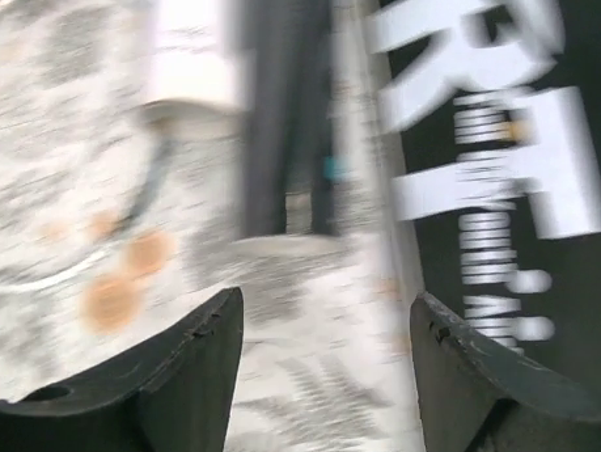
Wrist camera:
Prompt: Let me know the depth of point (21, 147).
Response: Around 38.8 cm.

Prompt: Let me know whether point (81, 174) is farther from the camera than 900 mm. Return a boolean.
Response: False

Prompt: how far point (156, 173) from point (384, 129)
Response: 16.2 cm

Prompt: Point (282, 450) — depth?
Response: Roughly 31.6 cm.

